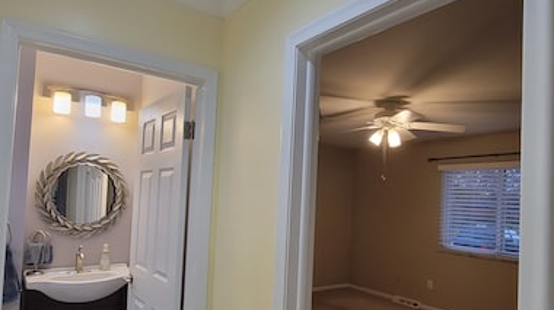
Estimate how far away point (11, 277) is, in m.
2.240
